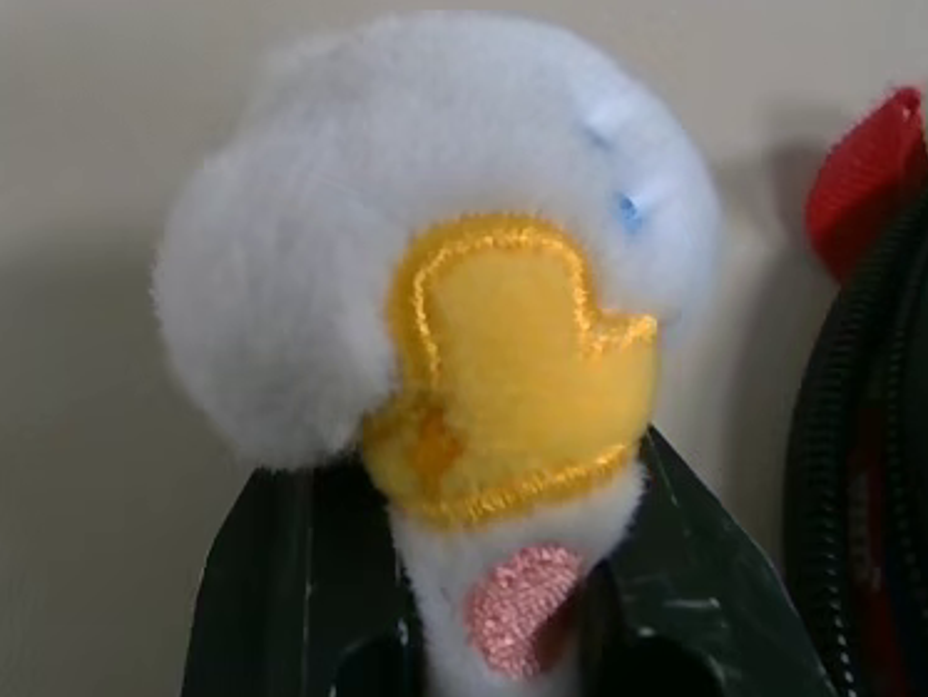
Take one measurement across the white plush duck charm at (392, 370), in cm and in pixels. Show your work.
True size ≈ 3.4 cm
Edge pixels: (158, 302), (638, 443)
Size in pixels = √((638 - 158)² + (443 - 302)²) = 500 px
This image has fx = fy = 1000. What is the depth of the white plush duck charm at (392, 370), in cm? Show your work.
Depth = focal length · true size / size in pixels = 1000 · 3.4 / 500 = 6.8 cm
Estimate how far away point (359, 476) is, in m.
0.07
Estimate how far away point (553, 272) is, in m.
0.06
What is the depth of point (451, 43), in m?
0.07
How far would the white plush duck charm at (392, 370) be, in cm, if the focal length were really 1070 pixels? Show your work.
Depth = focal length · true size / size in pixels = 1070 · 3.4 / 500 = 7.3 cm
